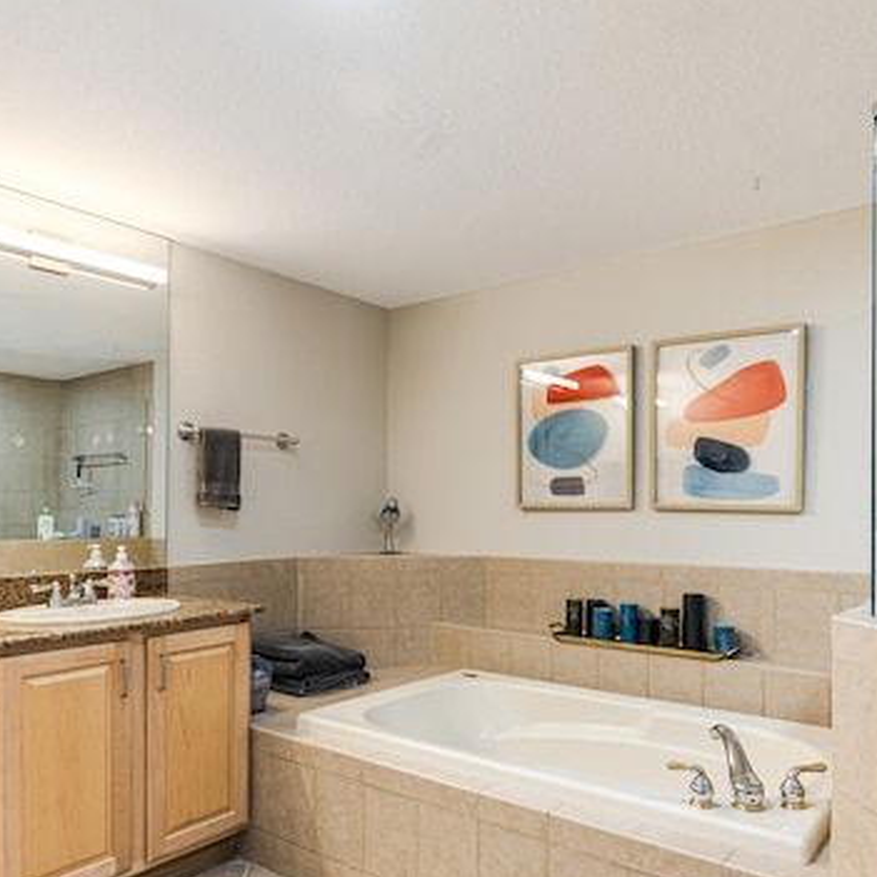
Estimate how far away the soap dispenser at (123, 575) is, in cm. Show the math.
Opposite edges: (120, 544), (122, 599)
Real span ≈ 20.7 cm
Span in the image = √((122 - 120)² + (599 - 544)²) = 55 px
Focal length ≈ 720 px
Distance = focal length × real span / span in the image = 720 × 20.7 / 55 = 271.0 cm
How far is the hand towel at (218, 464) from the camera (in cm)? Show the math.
Opposite edges: (217, 428), (217, 510)
Real span ≈ 35.5 cm
Span in the image = 510 - 428 = 82 px
Distance = focal length × real span / span in the image = 720 × 35.5 / 82 = 311.7 cm
